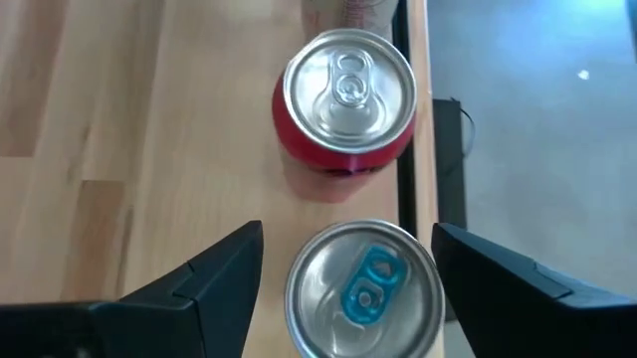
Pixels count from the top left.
**Question:** Which is the more distant of the spot at pixel [483, 21] and the blue-tabbed can at [363, 291]? Reply in plain English.
**Answer:** It would be the spot at pixel [483, 21].

**Question:** Which is the more distant of the spot at pixel [573, 186] and the spot at pixel [203, 155]? Reply in plain English.
**Answer:** It would be the spot at pixel [573, 186].

**Question:** Which is the more distant of the spot at pixel [206, 58] and the spot at pixel [385, 147]? Reply in plain English.
**Answer:** It would be the spot at pixel [206, 58].

**Question:** Which is the more distant of the spot at pixel [228, 155] and the spot at pixel [426, 29]? Reply in plain English.
**Answer:** It would be the spot at pixel [426, 29].

